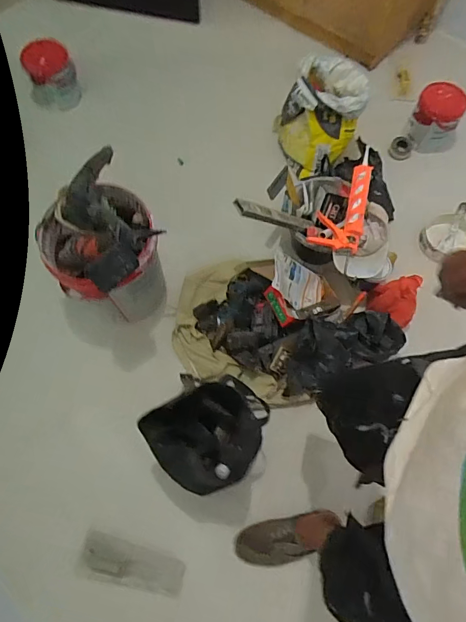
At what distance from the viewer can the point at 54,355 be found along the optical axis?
1310mm

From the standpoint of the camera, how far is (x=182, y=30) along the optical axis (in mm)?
1889

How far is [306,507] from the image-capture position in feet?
3.835

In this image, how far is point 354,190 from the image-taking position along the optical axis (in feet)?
4.198

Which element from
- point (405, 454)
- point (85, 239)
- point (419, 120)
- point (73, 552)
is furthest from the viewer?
point (419, 120)

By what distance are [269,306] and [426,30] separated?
1.673 metres

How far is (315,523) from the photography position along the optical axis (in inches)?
41.93

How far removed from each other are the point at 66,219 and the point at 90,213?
0.252 feet

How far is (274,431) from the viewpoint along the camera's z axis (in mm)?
1254

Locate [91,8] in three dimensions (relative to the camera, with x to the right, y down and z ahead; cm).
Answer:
(-64.3, -137.2, 177.7)

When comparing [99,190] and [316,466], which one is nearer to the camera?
[99,190]

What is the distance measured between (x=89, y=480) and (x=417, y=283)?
1.217 m

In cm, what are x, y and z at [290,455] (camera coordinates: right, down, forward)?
(18.3, 45.5, 123.5)

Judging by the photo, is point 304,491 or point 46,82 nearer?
point 304,491

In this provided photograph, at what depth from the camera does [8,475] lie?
1227mm

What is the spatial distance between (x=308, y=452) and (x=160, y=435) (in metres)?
0.544

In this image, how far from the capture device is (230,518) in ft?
3.723

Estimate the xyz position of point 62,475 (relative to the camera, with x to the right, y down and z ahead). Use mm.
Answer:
(-550, 529, 1260)

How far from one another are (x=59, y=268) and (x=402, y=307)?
106.1cm

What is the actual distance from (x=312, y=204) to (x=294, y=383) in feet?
1.954

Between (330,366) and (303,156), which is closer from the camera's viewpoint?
(330,366)

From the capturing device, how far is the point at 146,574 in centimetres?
112.2

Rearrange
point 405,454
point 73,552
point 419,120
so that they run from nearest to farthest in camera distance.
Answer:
point 405,454 < point 73,552 < point 419,120
